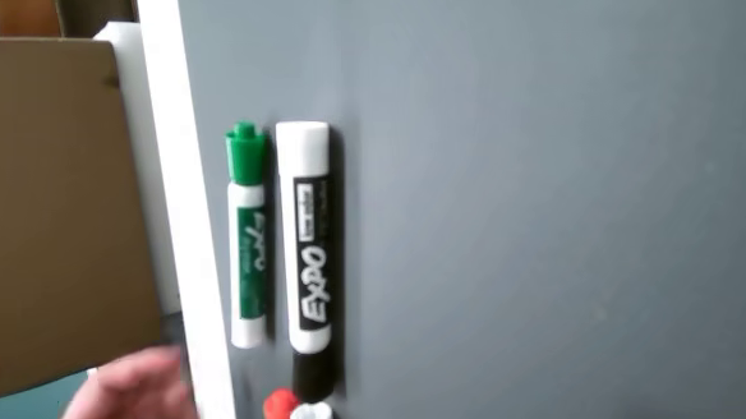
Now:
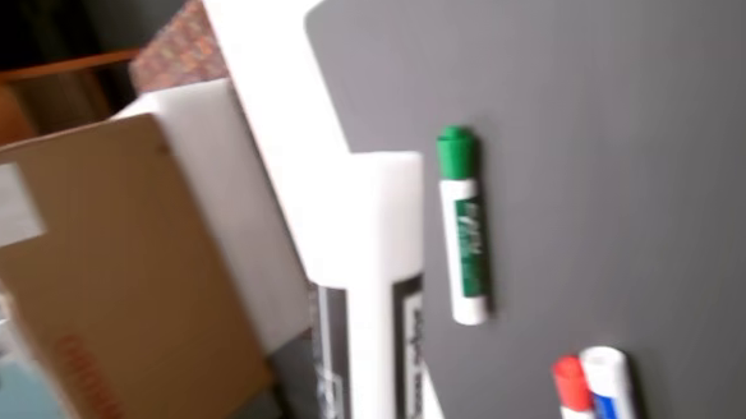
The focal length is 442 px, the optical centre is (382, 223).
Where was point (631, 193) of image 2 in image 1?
[357, 244]
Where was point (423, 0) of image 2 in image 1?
out of view
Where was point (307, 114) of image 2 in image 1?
[176, 73]
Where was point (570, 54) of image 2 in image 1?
[323, 66]
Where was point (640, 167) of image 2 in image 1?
[363, 217]
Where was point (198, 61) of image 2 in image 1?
hidden
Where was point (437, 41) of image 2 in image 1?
[246, 21]
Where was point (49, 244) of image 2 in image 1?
out of view
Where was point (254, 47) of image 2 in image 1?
out of view
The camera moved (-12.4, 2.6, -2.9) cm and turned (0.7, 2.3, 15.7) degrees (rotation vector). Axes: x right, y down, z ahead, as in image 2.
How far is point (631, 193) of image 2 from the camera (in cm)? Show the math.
Match in image 1: (357, 244)
Lens distortion: small
Corrected for the turn = (357, 244) rotated by (-0.7, -2.3, -15.7) degrees = (347, 258)
Parallax in x = 347 − 631 = -284 px
Pixels from centre = 347 − 382 = -35 px
Depth = (focal length × move right − pixels from centre × move ahead) ÷ parallax = (442 × (-12.4) − (-35) × (-2.9)) ÷ (-284) = (-5480.8 − 101.5) ÷ (-284) = -5582.3 ÷ (-284) = 19.7 cm
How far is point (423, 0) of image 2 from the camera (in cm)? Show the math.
Match in image 1: out of view, so can't triangulate
Depth ≈ 23.1 cm
